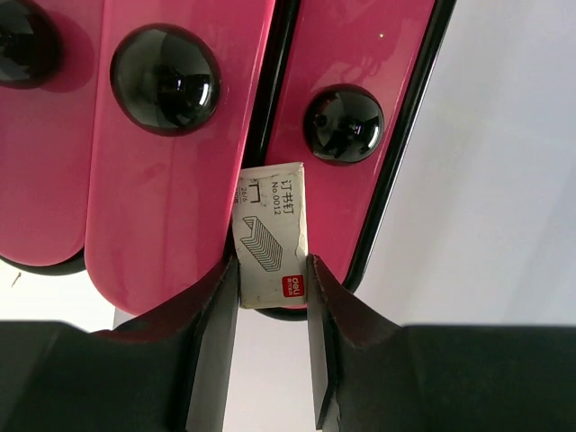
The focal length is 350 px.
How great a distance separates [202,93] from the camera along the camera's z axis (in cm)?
9.9

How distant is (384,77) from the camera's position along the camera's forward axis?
0.140 metres

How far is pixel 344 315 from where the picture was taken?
0.082m

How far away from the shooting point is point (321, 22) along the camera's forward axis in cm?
13.2

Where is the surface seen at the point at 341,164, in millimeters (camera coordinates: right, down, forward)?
(21, -22, 136)

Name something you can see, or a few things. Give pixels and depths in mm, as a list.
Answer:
- small white staple box (270, 236): 137 mm

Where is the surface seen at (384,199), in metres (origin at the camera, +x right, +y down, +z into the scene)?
(0.043, -0.010, 0.159)

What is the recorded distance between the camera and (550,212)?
418 millimetres

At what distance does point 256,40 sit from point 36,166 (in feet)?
0.320

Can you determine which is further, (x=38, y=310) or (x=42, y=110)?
(x=38, y=310)

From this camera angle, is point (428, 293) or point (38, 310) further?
point (428, 293)

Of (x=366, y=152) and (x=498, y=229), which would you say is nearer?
(x=366, y=152)

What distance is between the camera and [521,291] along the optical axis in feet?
1.472

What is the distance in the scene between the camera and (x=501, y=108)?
0.378m

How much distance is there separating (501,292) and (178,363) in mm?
489

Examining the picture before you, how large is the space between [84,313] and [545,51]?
522 millimetres

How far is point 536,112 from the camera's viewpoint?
38.0cm

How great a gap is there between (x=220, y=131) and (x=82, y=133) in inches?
2.30
